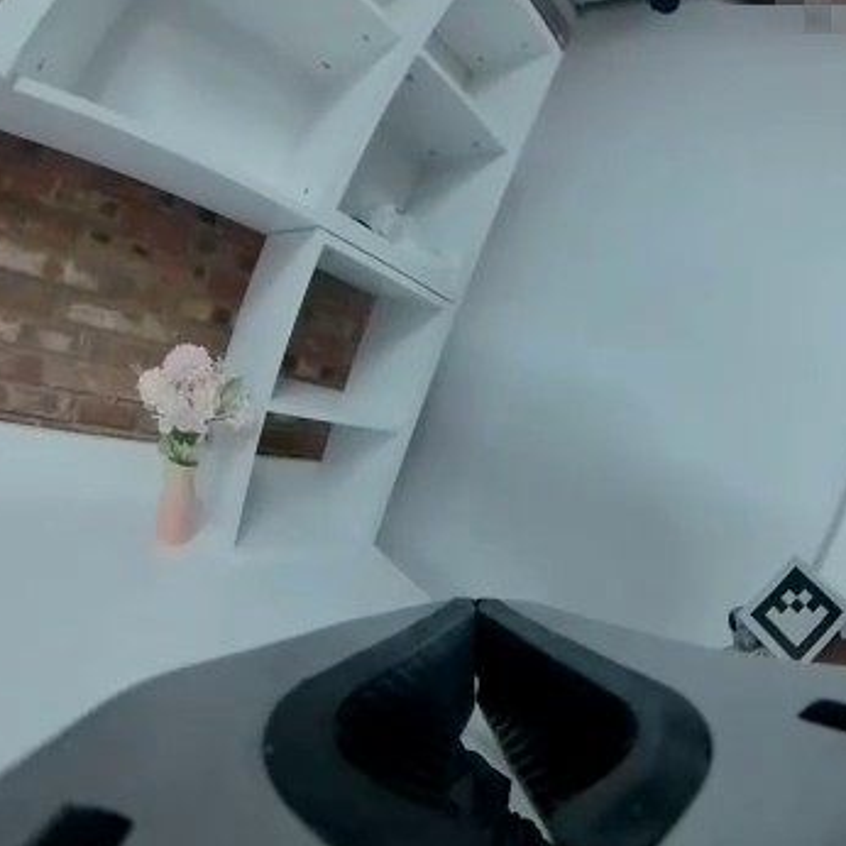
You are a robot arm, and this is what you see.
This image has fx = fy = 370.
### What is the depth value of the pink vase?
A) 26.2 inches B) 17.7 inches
B

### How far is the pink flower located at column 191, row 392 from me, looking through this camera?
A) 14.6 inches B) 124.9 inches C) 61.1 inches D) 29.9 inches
A

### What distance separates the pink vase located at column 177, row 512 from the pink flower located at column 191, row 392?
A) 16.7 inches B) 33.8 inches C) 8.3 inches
C

